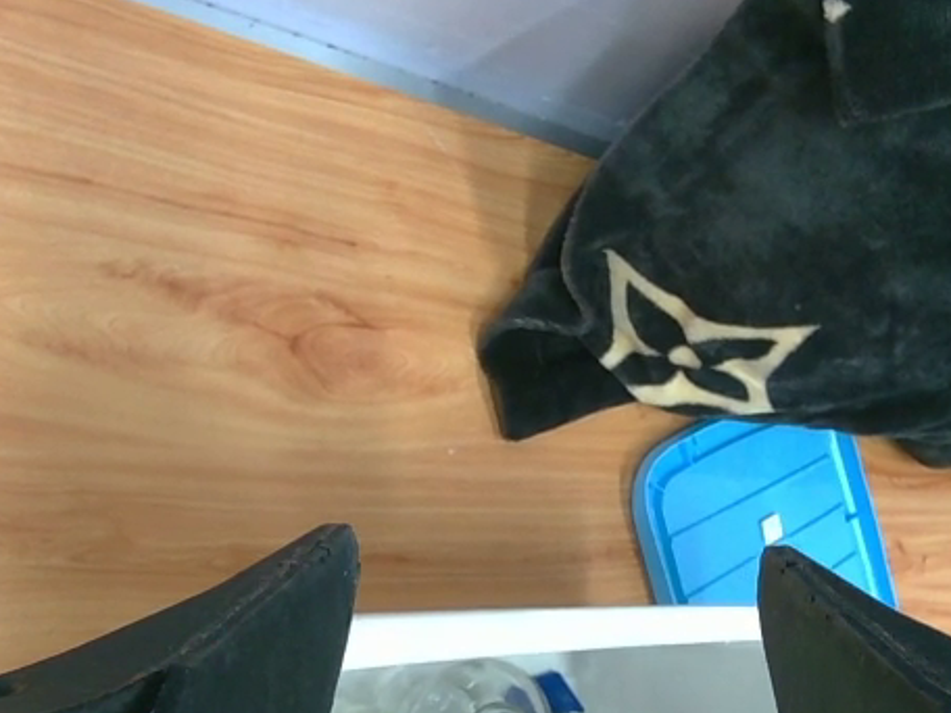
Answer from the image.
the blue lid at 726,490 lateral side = Right
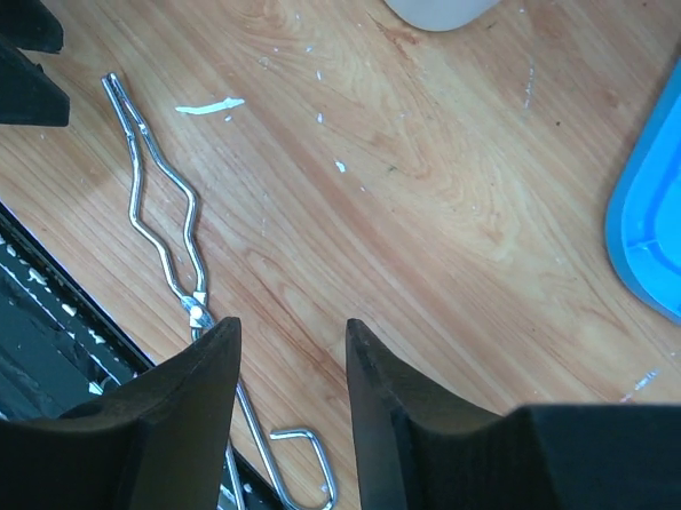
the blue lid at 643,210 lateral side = Right
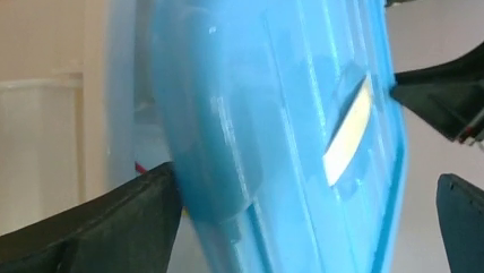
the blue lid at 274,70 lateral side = Left
